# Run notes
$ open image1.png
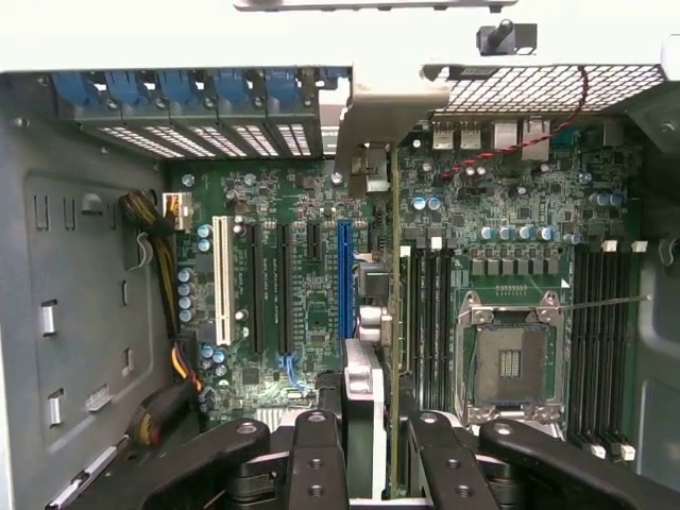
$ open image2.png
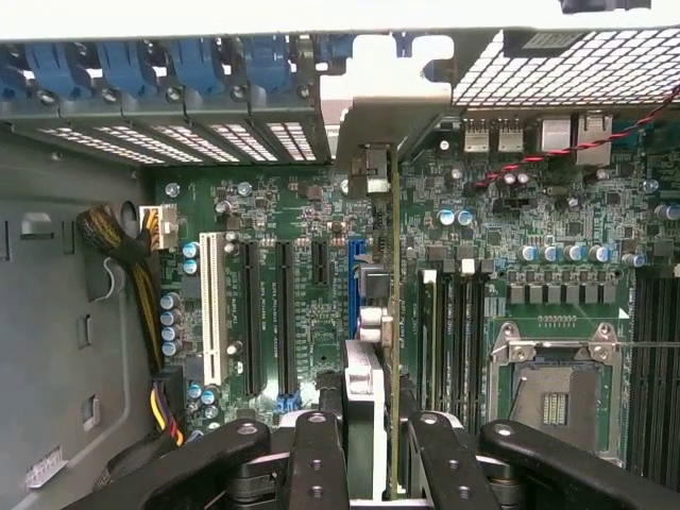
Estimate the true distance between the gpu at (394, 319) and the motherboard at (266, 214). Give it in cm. 13.4 cm
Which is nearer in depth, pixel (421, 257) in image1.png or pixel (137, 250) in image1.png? Pixel (137, 250) in image1.png
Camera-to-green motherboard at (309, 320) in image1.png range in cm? 29.0 cm
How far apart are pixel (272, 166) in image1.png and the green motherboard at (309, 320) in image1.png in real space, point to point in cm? 10.8 cm
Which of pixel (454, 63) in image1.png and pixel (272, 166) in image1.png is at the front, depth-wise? Pixel (454, 63) in image1.png
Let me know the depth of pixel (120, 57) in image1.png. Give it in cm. 13.1 cm
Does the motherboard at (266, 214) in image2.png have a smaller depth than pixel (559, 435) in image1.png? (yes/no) Yes
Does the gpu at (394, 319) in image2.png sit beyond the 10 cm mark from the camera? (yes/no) Yes
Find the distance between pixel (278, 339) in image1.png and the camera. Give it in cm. 29.0 cm
